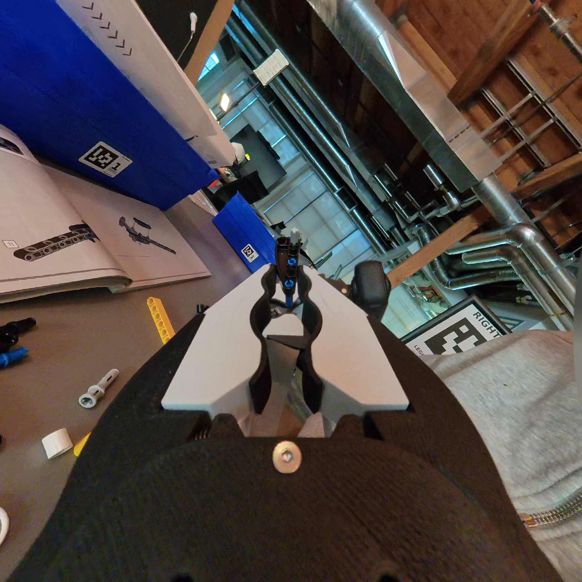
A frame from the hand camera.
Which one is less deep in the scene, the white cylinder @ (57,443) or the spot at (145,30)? The white cylinder @ (57,443).
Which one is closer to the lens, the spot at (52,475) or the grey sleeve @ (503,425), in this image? The spot at (52,475).
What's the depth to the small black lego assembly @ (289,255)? ~14.6 cm.
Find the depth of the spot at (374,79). ~257.6 cm.
